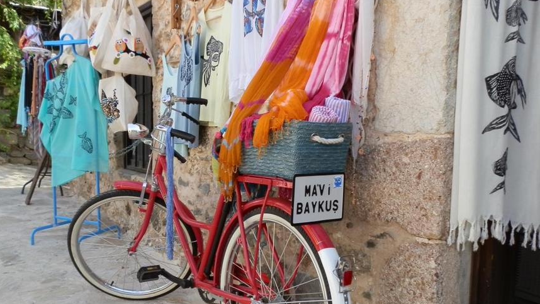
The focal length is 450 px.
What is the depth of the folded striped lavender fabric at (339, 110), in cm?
166.6
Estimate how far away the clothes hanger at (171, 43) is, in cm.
336.7
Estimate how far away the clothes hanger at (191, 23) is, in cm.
309.8
